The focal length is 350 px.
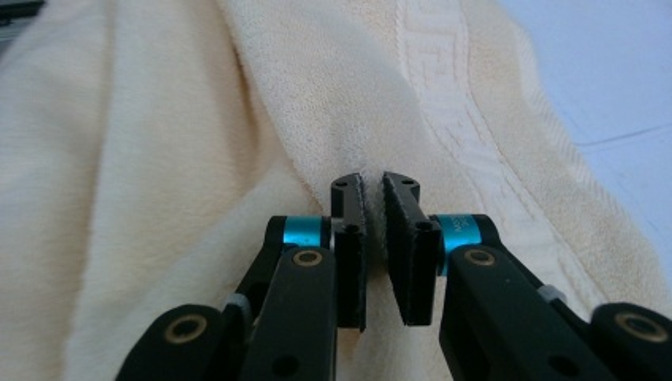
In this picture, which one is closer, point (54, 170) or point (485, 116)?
point (54, 170)

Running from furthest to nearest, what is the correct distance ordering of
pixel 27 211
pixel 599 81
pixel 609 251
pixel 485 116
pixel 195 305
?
pixel 599 81
pixel 485 116
pixel 609 251
pixel 27 211
pixel 195 305

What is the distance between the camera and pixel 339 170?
13.8 centimetres

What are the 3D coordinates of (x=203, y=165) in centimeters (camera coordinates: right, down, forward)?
(-5.9, -1.1, 15.3)

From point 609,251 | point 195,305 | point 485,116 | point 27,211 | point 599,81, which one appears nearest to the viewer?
point 195,305

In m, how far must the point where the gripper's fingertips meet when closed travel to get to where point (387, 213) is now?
0.008

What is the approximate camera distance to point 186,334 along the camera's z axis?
0.055 meters

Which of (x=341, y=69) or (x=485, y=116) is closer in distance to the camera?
(x=341, y=69)

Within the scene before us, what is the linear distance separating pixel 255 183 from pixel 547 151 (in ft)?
0.500

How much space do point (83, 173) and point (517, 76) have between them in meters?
0.229

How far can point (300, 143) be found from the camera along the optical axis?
0.145 metres

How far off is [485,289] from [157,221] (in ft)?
0.395

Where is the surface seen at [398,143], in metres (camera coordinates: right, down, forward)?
(0.027, -0.020, 0.150)

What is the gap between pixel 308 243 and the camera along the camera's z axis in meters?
0.083

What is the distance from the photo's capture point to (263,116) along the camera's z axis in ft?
0.551

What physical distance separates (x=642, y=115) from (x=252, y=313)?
252 millimetres

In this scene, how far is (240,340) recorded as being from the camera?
0.060 metres

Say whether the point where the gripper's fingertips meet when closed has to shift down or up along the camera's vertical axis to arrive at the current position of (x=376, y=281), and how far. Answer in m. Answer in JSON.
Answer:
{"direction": "down", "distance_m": 0.022}

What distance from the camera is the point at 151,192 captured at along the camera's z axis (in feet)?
0.453

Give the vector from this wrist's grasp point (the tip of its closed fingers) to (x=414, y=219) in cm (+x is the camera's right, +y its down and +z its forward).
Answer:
(1.0, 0.1, -3.0)

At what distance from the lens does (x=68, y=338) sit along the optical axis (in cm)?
10.6

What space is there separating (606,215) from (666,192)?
1.71 inches

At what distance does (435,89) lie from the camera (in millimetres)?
192

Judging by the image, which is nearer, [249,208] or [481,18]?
[249,208]

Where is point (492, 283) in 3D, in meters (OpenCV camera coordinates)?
(0.028, 0.017, 0.062)

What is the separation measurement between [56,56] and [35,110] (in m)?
0.038

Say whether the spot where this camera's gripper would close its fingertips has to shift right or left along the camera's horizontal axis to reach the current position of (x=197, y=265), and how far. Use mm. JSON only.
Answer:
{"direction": "left", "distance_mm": 57}
